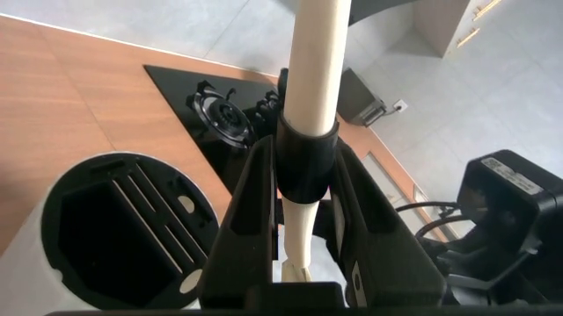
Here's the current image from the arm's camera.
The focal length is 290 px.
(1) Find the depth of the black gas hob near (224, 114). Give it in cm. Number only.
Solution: 69.5
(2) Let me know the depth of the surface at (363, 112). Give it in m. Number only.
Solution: 1.574
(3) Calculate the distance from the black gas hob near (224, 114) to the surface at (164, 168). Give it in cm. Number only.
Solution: 44.2
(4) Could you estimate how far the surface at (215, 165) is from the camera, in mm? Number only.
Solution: 593
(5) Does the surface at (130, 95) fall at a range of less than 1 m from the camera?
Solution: Yes.
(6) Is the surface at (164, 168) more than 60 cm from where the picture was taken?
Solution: No.
